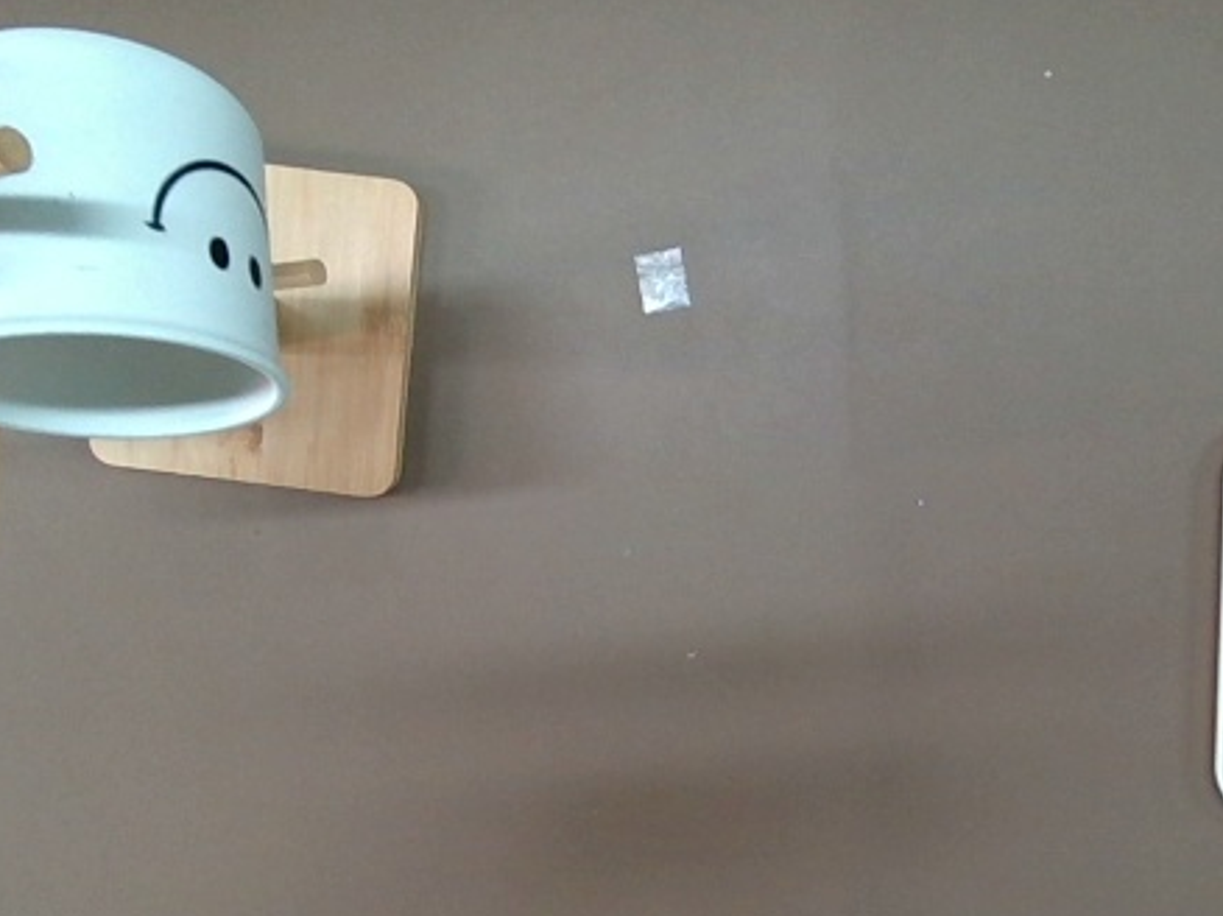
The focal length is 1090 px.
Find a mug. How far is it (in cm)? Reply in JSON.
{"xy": [87, 289], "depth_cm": 26.9}
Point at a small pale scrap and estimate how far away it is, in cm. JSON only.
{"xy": [660, 269], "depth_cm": 54.9}
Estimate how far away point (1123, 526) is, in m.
0.56
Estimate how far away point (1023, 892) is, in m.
0.59
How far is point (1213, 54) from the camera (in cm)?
53.0
